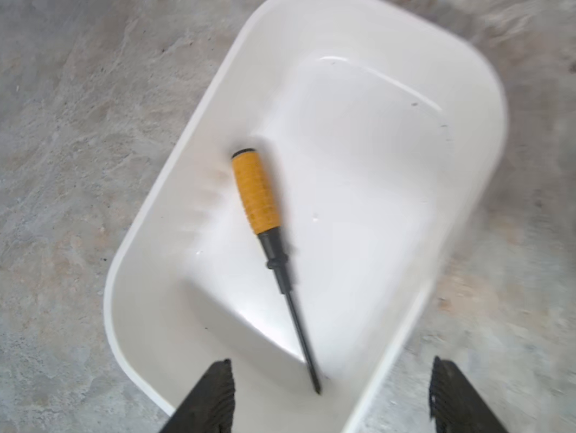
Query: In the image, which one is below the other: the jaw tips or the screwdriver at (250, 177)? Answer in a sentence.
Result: In the image, the jaw tips are below the screwdriver at (250, 177).
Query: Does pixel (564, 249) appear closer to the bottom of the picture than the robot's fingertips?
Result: No.
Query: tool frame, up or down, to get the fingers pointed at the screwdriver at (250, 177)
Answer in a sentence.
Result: You'd move down.
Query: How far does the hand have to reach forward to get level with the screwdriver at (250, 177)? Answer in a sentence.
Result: That'd be 0.171 meters.
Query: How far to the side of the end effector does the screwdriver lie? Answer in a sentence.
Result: It's 0.059 meters left.
